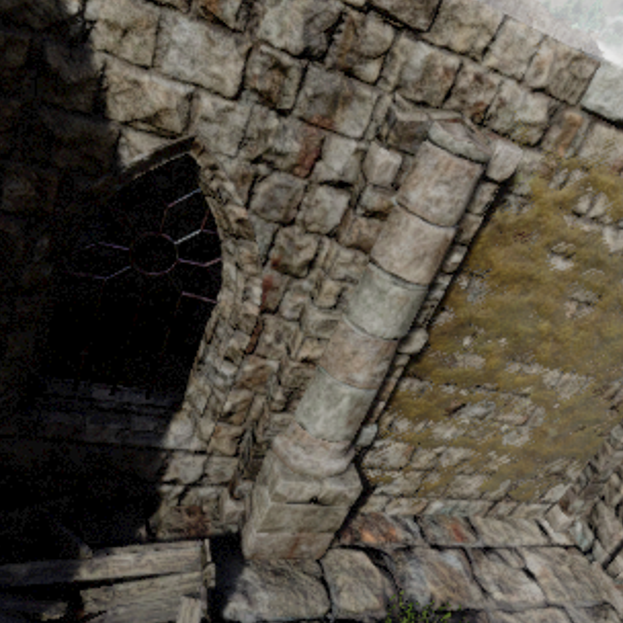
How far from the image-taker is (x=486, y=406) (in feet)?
26.7

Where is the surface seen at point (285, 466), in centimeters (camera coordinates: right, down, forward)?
(-25, 164, 699)

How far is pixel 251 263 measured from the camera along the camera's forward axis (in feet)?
20.2

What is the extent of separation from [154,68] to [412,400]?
458 centimetres

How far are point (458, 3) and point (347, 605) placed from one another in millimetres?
6178

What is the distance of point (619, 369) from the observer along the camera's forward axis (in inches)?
332

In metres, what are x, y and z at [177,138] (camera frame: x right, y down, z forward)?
(-1.05, -1.39, 5.33)

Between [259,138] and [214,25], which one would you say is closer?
[214,25]

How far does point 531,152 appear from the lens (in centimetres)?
621

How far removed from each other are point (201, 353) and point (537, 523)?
614cm

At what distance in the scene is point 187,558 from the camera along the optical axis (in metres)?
6.51

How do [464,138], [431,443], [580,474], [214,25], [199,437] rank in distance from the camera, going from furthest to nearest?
[580,474] → [431,443] → [199,437] → [464,138] → [214,25]

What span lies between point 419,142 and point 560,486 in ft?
21.0

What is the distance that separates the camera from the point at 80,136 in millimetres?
5144

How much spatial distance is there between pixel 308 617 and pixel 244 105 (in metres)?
5.22

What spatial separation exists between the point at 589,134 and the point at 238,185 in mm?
3448

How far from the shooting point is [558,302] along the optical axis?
7.40 meters

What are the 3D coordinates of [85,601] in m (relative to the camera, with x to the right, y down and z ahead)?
(-2.08, 2.68, 6.21)

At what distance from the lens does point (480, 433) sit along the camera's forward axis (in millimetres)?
8388

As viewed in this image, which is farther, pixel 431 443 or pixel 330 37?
pixel 431 443

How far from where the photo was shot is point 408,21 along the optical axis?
5.20 meters

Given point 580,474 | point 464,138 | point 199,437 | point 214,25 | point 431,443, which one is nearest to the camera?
point 214,25
